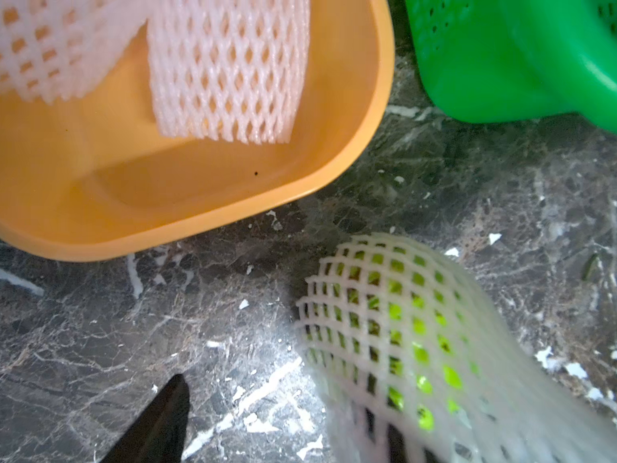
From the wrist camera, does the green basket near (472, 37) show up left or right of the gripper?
right
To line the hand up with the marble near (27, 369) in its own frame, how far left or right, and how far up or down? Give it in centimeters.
left by 14.2 / down by 5.0
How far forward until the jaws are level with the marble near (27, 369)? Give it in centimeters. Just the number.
4.6
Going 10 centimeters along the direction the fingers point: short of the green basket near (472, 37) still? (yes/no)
no
